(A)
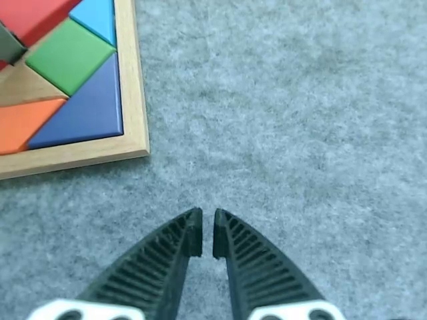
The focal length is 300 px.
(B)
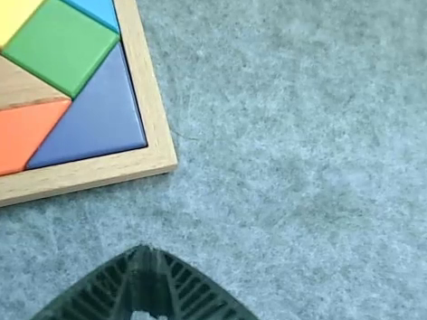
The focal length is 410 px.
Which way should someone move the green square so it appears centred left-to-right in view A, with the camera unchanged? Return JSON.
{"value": "right"}

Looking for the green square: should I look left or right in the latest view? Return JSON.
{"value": "left"}

